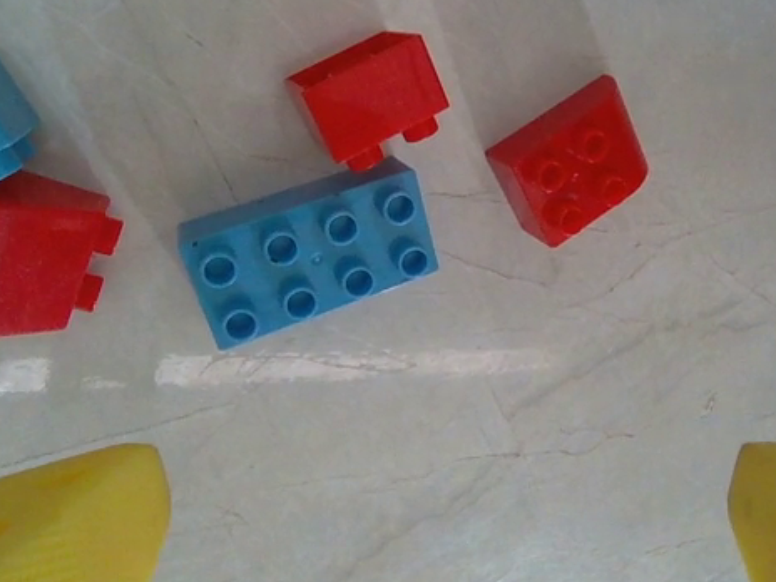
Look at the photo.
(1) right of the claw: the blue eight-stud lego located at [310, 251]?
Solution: Nope
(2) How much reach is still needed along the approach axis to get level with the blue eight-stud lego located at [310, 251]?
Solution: 8.5 centimetres
